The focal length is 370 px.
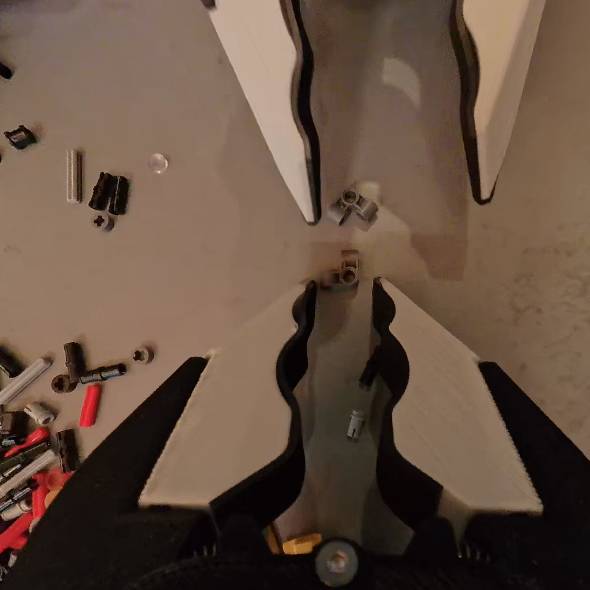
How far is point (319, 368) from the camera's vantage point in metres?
0.148

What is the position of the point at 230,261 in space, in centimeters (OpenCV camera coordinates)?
(-2.5, -1.3, 16.4)

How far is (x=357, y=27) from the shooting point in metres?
0.179

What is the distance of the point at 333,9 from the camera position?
0.183 metres

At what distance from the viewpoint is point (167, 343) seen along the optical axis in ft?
0.524

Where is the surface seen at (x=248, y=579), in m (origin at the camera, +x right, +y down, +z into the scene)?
(-0.006, 0.038, 0.048)

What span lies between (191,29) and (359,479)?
211mm

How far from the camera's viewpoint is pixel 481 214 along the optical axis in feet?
0.500

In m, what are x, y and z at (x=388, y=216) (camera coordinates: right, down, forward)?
(0.041, -0.033, 0.158)

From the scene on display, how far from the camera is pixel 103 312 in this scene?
0.167 m

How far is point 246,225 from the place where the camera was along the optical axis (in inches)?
6.54

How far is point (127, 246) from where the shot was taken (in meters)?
0.172

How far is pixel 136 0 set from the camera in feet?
0.649
